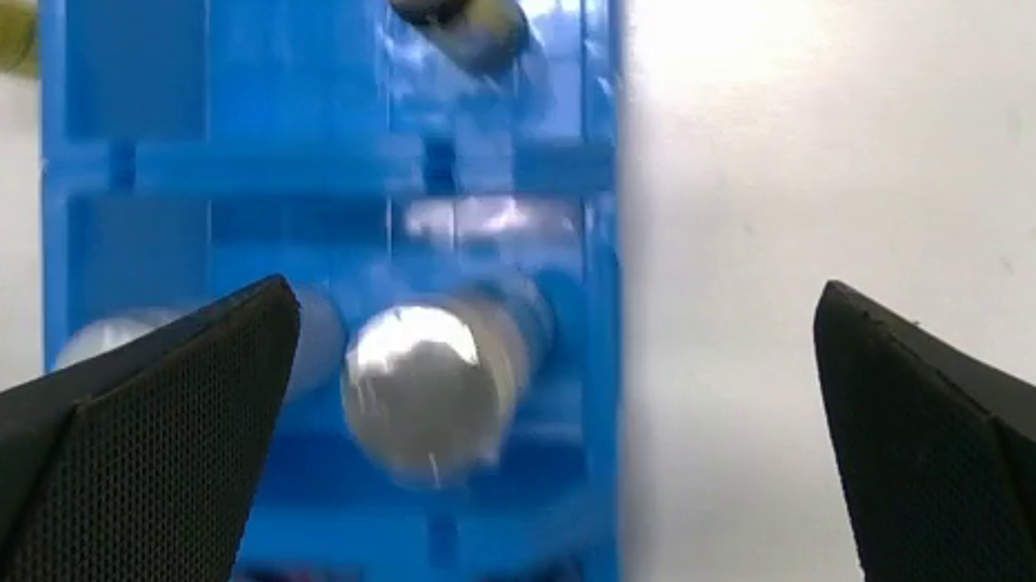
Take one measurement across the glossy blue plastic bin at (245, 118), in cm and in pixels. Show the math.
True span ~ 24.3 cm
Opposite edges: (45, 253), (616, 253)
Span in the image = 616 - 45 = 571 px
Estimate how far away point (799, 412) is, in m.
0.44
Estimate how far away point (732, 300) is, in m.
0.45
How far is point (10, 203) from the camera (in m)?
0.48
